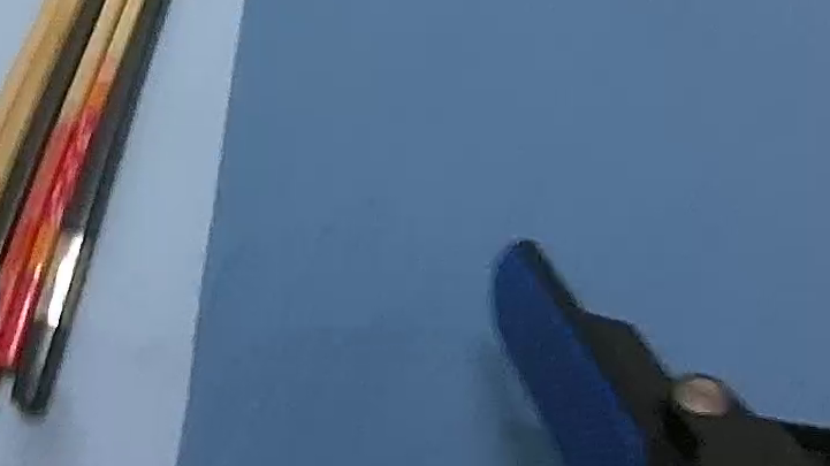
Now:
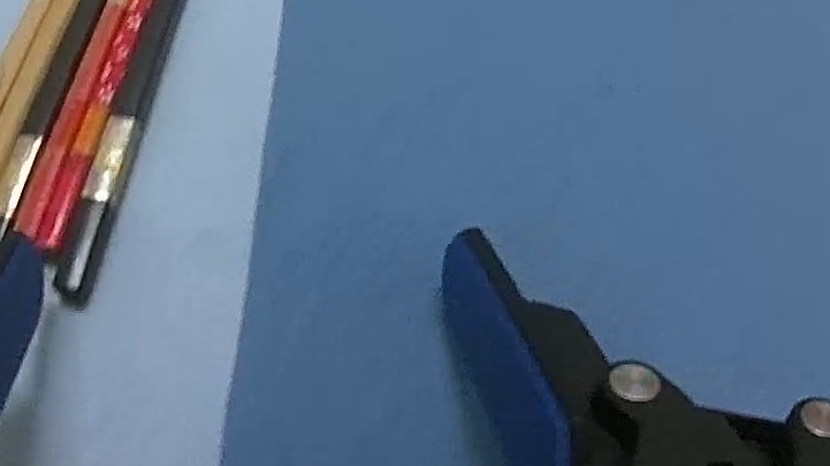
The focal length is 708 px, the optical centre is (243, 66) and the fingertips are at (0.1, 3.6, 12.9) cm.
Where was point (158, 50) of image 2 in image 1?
[108, 160]
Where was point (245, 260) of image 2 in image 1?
[186, 375]
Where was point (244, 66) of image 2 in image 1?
[188, 176]
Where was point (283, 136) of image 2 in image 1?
[226, 243]
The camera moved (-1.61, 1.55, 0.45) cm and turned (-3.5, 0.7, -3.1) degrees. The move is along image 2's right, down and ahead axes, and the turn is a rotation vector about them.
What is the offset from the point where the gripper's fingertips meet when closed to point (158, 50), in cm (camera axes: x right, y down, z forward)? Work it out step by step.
In image 1: (108, 160)
Lens distortion: small
With the camera's turn undone = (108, 160) rotated by (3.5, -0.7, 3.1) degrees = (96, 109)
Shift in x = 96 - 158 = -62 px
Pixels from centre = 96 - 243 = -147 px
Depth = (focal length * move right - pixels from centre * move ahead) / shift = (708 * (-1.61) - (-147) * 0.45) / (-62) = (-1139.88 - (-66.15)) / (-62) = -1073.73 / (-62) = 17.3 cm
Right of the camera = (x - centre x) * depth / focal length = (158 - 243) * 17.3 / 708 = -2.1 cm
Down from the camera = (y - centre y) * depth / focal length = (50 - 66) * 17.3 / 708 = -0.4 cm
From the fingertips = (right, down, depth) - fingertips = (-2.1, -0.4, 17.3) - (0.1, 3.6, 12.9) = (-2.2, -4.0, 4.4) cm
Between the fingers? no
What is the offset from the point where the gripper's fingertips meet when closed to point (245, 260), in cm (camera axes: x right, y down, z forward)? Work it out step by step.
In image 1: (186, 375)
Lens distortion: noticeable, but triangulation still works here
With the camera's turn undone = (186, 375) rotated by (3.5, -0.7, 3.1) degrees = (164, 321)
Shift in x = 164 - 245 = -81 px
Pixels from centre = 164 - 243 = -79 px
Depth = (focal length * move right - pixels from centre * move ahead) / shift = (708 * (-1.61) - (-79) * 0.45) / (-81) = (-1139.88 - (-35.55)) / (-81) = -1104.33 / (-81) = 13.6 cm
Right of the camera = (x - centre x) * depth / focal length = (245 - 243) * 13.6 / 708 = 0.0 cm
Down from the camera = (y - centre y) * depth / focal length = (260 - 66) * 13.6 / 708 = 3.7 cm
From the fingertips = (right, down, depth) - fingertips = (0.0, 3.7, 13.6) - (0.1, 3.6, 12.9) = (-0.1, 0.1, 0.7) cm
Between the fingers? maybe
